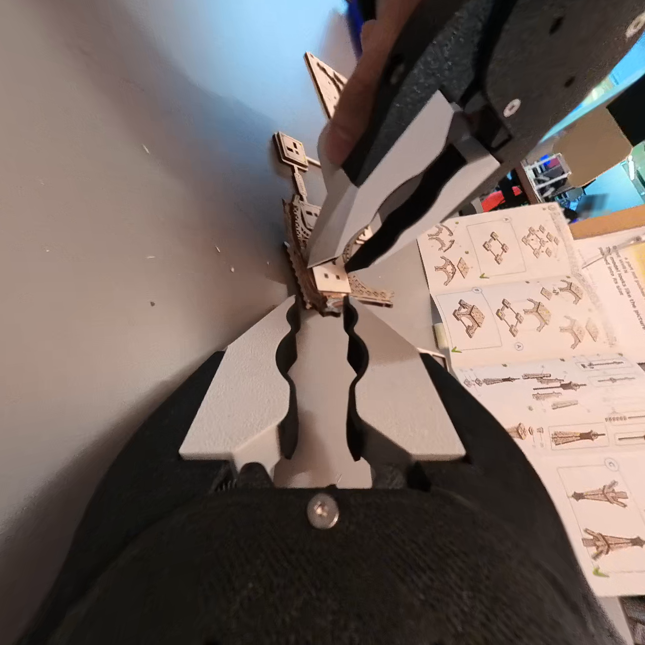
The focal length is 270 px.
Q1. how far between the surface at (474, 123) and the surface at (622, 434)
I need it in millimetres. Digits only.
A1. 276

Q2. The surface at (622, 434) is less than 100 mm from camera, true? True or false?
A2. false

Q3. I'd like the distance from the camera to the surface at (474, 123). I need it in millimetres. Digits only.
A3. 127

Q4. Could you check which is nearer to the camera, the surface at (49, 434) or the surface at (141, 295)?
A4. surface at (49, 434)

Q5. i need the depth for the surface at (607, 72)
I need it in millimetres. Digits only.
A5. 106

Q6. Which of these is closer to the viewer: the surface at (359, 203) or the surface at (303, 169)?
A6. surface at (359, 203)

Q7. Please compute the straight-line distance between the surface at (359, 203) and the surface at (607, 72). I need it in millimetres. Digits only.
A7. 105

